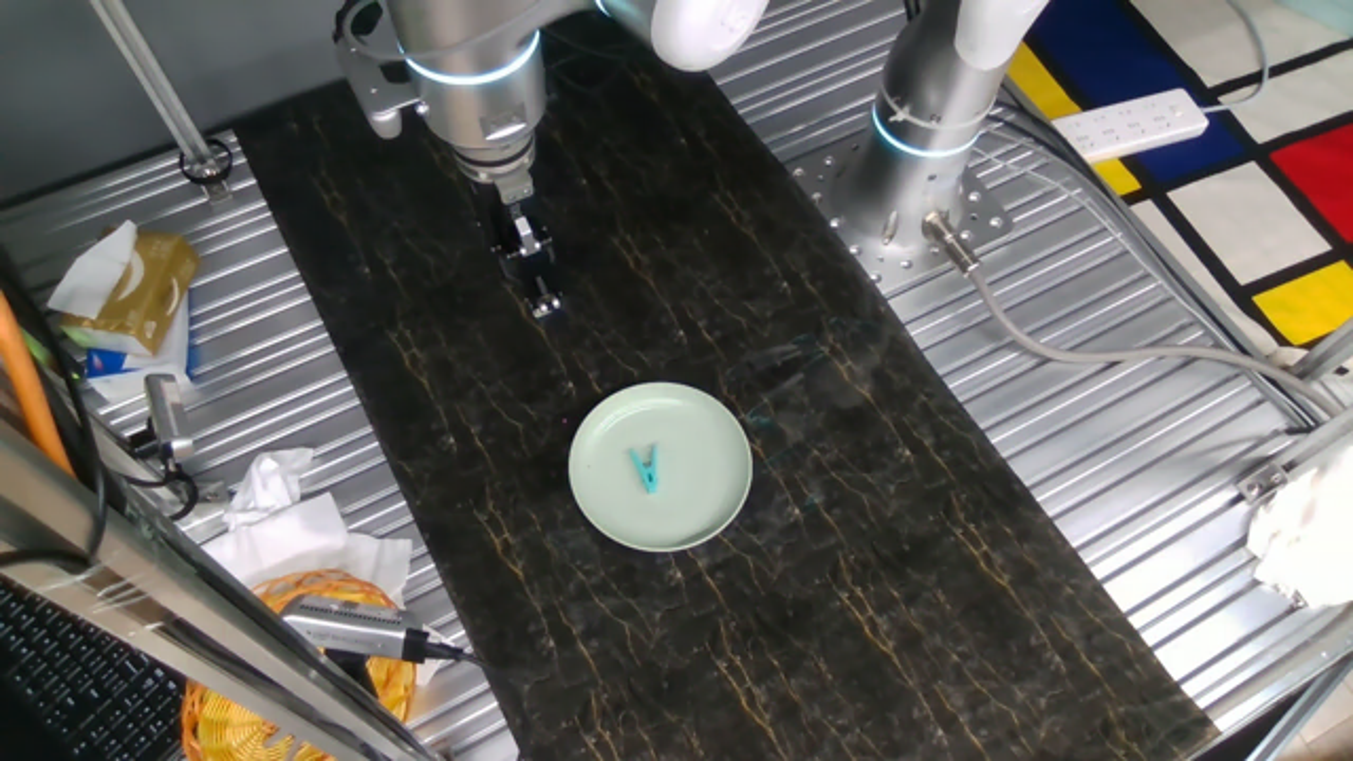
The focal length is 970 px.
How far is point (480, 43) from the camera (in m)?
0.653
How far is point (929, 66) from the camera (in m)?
0.982
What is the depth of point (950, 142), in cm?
106.2
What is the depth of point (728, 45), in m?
0.656
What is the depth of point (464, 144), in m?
0.740
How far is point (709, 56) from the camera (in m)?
0.651
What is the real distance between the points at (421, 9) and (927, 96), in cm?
57.5
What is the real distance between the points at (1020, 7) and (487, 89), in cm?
51.6
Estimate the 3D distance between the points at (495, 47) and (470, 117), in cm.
6.7
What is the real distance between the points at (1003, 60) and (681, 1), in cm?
49.6
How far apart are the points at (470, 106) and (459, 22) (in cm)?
7.8
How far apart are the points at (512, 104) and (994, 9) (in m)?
0.462
